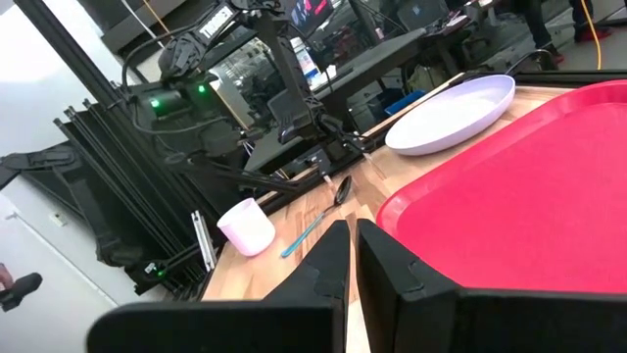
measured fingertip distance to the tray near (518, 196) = 33 centimetres.
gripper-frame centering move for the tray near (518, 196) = 21 centimetres right, 9 centimetres down.
